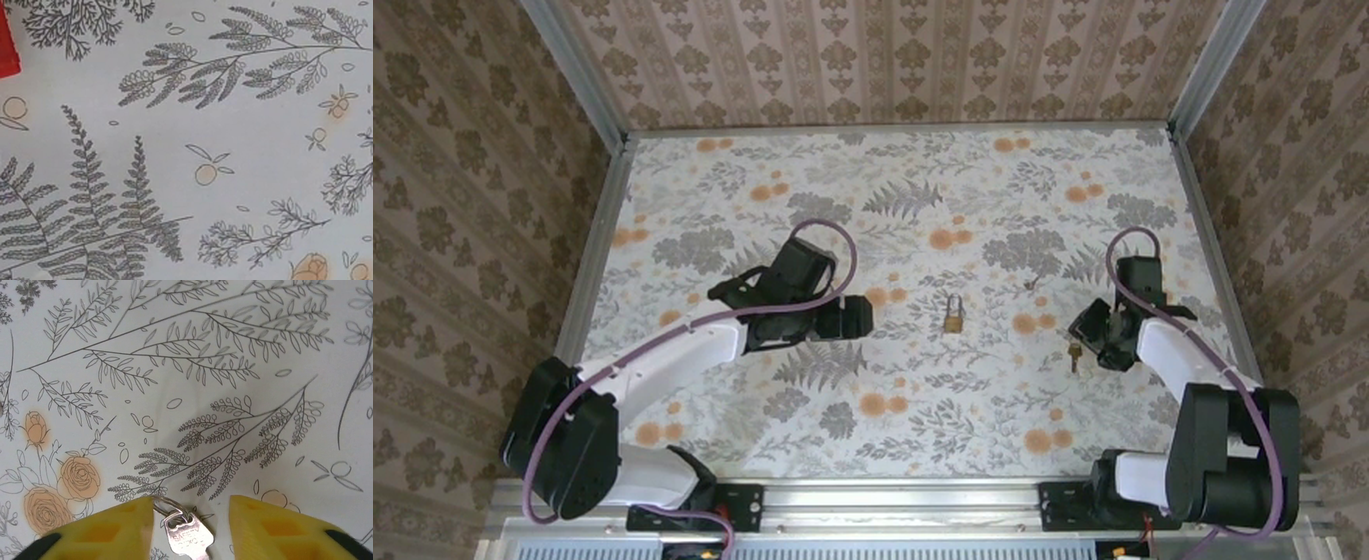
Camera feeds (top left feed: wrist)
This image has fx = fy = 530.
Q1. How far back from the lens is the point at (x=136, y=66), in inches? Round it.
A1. 7 inches.

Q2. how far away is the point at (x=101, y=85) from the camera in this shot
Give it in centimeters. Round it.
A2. 18 centimeters.

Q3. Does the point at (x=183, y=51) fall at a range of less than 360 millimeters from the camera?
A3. Yes.

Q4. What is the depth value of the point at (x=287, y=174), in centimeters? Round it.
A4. 21 centimeters.

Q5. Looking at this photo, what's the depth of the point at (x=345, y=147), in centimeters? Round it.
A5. 22 centimeters.

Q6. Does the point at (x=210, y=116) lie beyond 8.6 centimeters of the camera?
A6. Yes.

